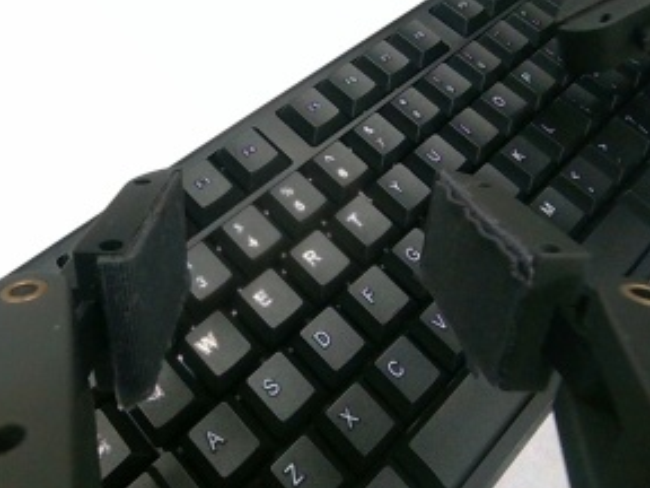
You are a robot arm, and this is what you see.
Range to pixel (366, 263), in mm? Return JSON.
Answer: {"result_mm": 148}
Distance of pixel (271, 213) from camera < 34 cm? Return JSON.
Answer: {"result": true}
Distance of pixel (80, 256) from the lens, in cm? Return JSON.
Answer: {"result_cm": 7.4}
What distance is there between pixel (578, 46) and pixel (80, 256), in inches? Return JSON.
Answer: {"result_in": 6.5}
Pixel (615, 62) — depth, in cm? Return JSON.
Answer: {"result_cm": 16.9}
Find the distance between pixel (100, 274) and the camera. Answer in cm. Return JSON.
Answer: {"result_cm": 7.3}
